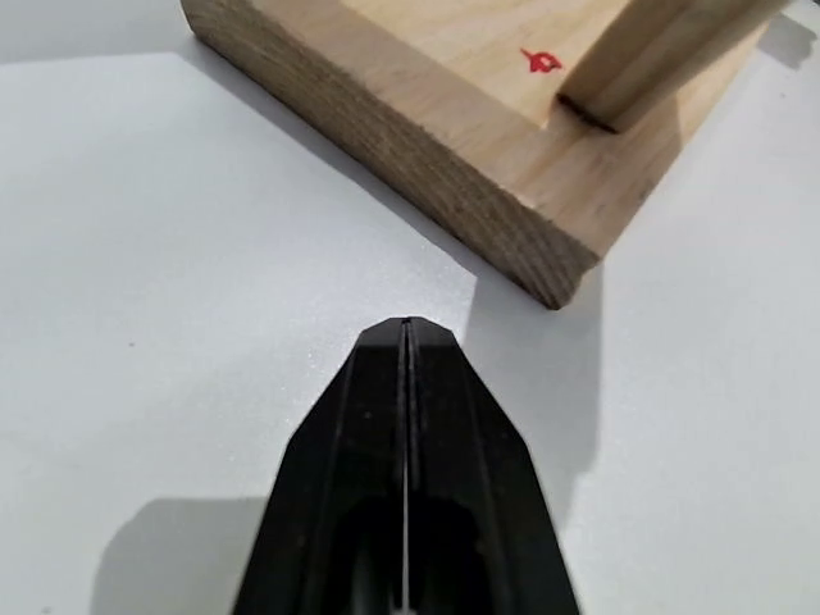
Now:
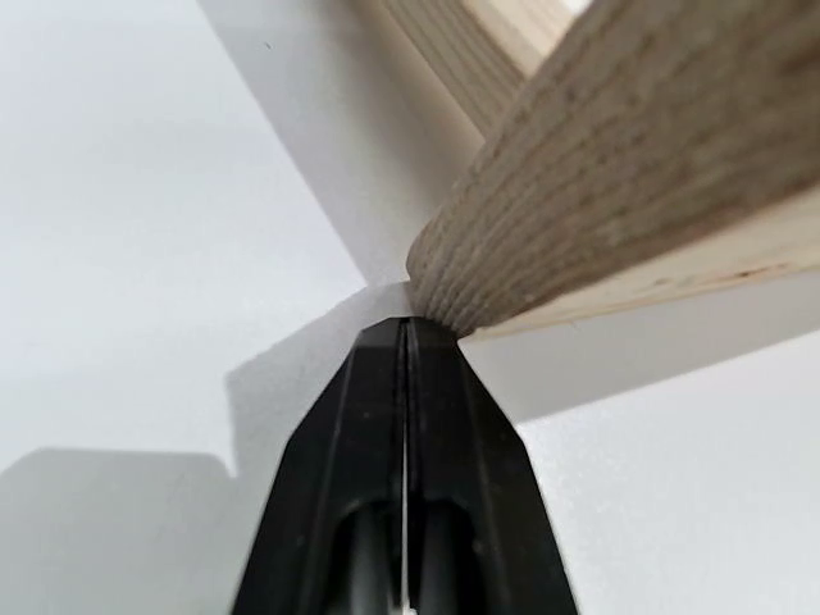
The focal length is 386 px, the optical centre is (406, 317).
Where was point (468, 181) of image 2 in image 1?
moved
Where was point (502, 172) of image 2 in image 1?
moved
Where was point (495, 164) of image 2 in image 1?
moved
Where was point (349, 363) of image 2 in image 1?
on the gripper
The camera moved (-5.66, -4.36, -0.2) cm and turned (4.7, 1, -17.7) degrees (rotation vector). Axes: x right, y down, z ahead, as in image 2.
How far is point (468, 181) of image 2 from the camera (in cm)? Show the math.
Same point in image 1: it moved, so can't triangulate
Depth by eye ≈ 6.8 cm
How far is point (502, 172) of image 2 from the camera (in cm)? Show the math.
Same point in image 1: it moved, so can't triangulate
Depth by eye ≈ 6.3 cm
